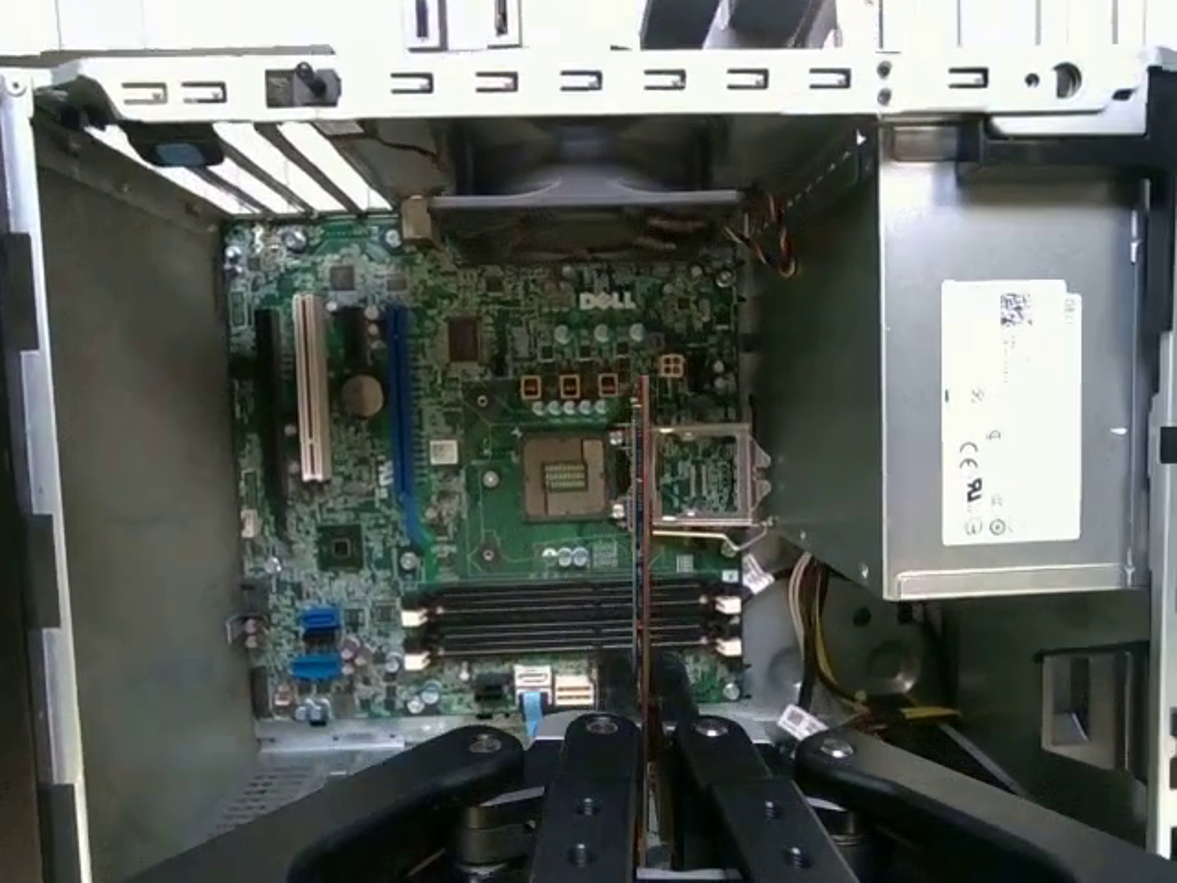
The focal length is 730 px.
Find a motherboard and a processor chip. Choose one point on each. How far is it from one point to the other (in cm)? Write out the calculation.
Motherboard: at (434, 403), depth ~ 35.2 cm
Processor chip: at (565, 488), depth ~ 35.6 cm
Offset in the image plane ~ 7.5 cm
Depth offset = 35.6 - 35.2 = 0.4 cm
Straight-line distance = sqrt(offset in the image plane**2 + depth offset**2) = sqrt(7.5**2 + 0.4**2) = 7.5 cm
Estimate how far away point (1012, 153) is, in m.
0.199
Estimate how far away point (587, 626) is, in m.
0.355
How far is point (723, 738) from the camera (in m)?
0.112
